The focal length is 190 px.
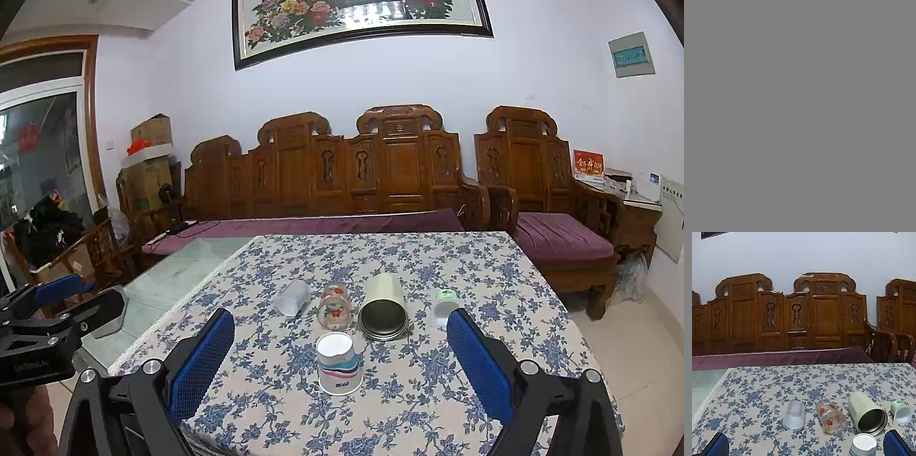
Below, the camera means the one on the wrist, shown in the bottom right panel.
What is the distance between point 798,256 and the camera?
5.205 feet

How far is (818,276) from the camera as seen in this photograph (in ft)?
5.265

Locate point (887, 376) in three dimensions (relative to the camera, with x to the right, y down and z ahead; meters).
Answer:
(0.395, 0.140, 0.838)

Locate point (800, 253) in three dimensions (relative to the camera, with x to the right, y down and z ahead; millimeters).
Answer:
(-32, -806, 1582)

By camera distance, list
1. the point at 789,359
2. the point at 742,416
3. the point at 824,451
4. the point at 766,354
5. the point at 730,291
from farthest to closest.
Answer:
the point at 730,291 > the point at 766,354 > the point at 789,359 > the point at 742,416 > the point at 824,451

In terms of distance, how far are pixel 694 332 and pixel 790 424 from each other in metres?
1.562

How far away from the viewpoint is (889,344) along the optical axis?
44.14 inches

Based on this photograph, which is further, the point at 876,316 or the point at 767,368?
the point at 876,316

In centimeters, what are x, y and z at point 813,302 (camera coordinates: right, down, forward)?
(7.6, -35.9, 162.6)

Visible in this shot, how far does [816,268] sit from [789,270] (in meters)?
0.236

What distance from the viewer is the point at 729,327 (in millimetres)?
1641

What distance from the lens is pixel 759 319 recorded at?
1.636m

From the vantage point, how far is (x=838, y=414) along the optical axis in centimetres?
48.7

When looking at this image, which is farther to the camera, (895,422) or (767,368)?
(767,368)

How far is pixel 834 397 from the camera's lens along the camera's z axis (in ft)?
2.232

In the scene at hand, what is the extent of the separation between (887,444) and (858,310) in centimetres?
162.3

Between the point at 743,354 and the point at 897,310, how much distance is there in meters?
1.420

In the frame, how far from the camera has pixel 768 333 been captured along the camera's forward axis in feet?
5.369

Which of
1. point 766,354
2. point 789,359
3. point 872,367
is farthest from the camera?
point 766,354

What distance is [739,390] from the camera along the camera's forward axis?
74.8 cm

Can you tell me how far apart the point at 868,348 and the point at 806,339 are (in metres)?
0.520

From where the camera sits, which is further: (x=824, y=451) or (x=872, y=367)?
(x=872, y=367)
